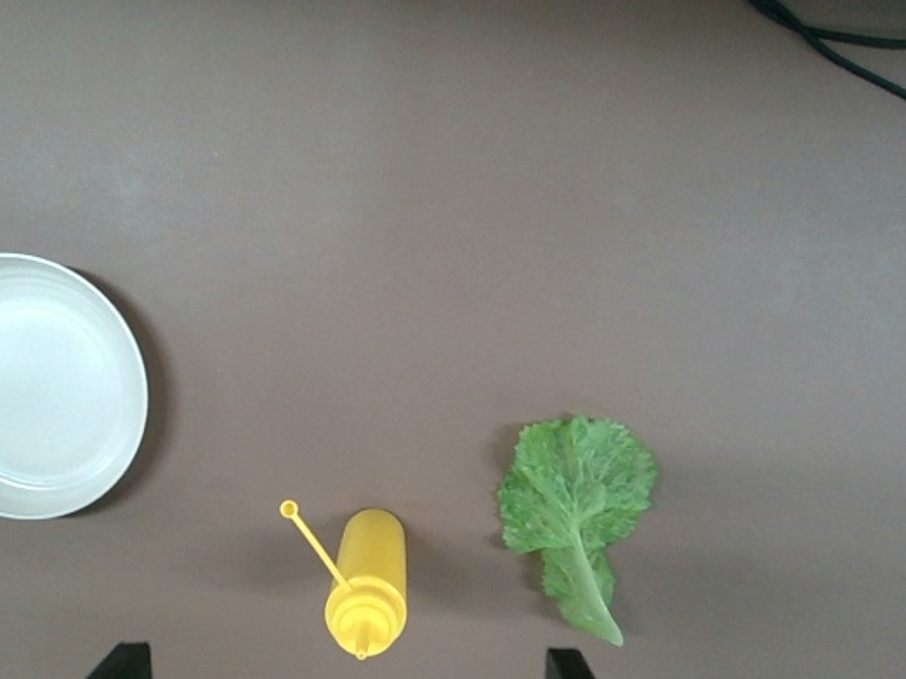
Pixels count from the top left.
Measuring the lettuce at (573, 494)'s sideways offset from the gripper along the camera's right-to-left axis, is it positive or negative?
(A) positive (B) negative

(B)

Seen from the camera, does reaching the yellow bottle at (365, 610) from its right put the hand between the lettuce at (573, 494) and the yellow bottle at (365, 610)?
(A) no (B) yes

(B)

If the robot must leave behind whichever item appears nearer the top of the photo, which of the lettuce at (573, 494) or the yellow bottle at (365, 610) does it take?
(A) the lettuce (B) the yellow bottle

(B)

